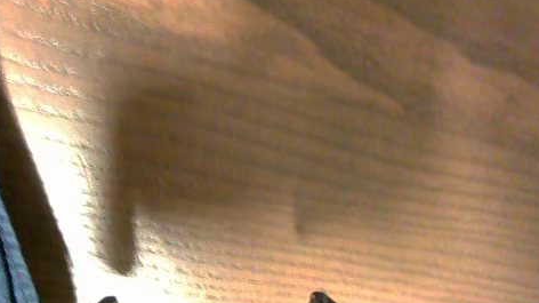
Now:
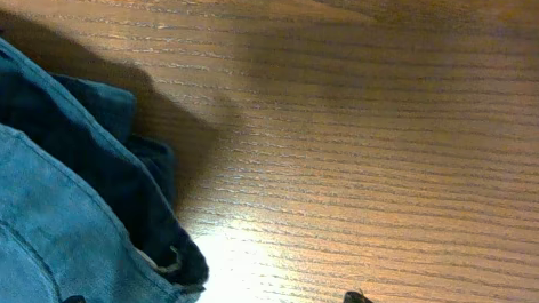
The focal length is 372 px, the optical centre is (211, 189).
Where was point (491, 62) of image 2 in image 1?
[506, 179]
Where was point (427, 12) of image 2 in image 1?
[459, 109]
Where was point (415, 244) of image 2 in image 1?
out of view
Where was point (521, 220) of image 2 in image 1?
out of view
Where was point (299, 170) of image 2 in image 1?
[274, 289]
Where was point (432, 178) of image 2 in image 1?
out of view
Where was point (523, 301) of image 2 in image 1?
out of view
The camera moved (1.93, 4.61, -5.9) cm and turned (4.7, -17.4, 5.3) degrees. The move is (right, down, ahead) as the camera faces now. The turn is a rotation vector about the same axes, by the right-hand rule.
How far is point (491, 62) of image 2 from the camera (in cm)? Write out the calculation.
Same point in image 1: (506, 179)
Lens distortion: small
Without the rotation = (506, 179) rotated by (-4.7, 17.4, -5.3) degrees = (755, 167)
Disparity in x = 755 − 491 = 264 px
Pixels from centre = 755 − 211 = 544 px
Depth = (focal length × move right − pixels from centre × move ahead) ÷ disparity = (372 × 1.93 − 544 × (-5.9)) ÷ 264 = (717.96 − (-3209.6)) ÷ 264 = 3927.56 ÷ 264 = 14.9 cm
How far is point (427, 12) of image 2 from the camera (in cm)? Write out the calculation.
Same point in image 1: (459, 109)
Lens distortion: small
Without the rotation = (459, 109) rotated by (-4.7, 17.4, -5.3) degrees = (652, 86)
Disparity in x = 652 − 427 = 225 px
Pixels from centre = 652 − 211 = 441 px
Depth = (focal length × move right − pixels from centre × move ahead) ÷ disparity = (372 × 1.93 − 441 × (-5.9)) ÷ 225 = (717.96 − (-2601.9)) ÷ 225 = 3319.86 ÷ 225 = 14.8 cm
